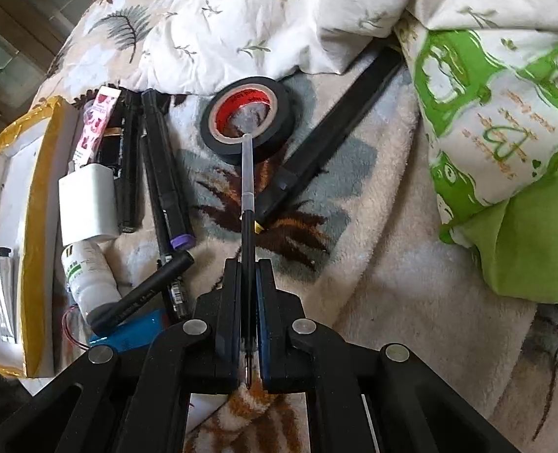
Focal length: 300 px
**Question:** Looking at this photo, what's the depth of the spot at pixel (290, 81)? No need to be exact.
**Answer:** Roughly 0.19 meters

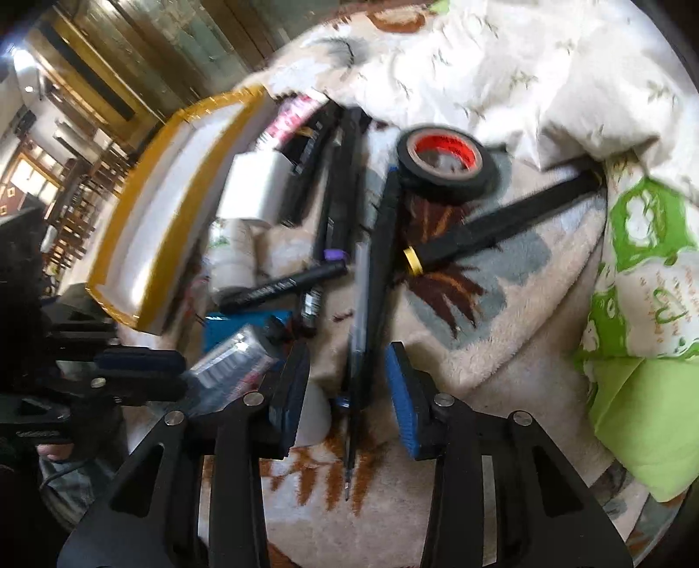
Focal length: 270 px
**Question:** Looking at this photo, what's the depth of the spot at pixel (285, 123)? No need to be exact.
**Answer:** Roughly 0.20 meters

